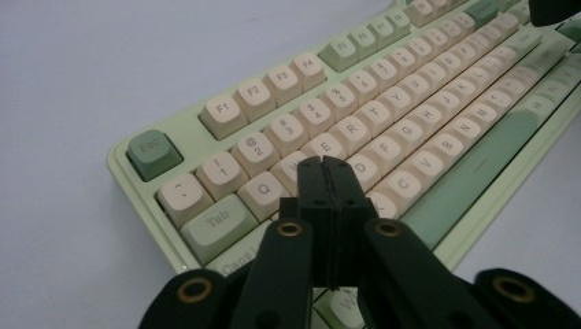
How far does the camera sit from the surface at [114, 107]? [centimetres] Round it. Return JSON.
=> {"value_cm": 19}
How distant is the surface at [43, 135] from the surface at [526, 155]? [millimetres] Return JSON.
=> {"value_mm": 279}
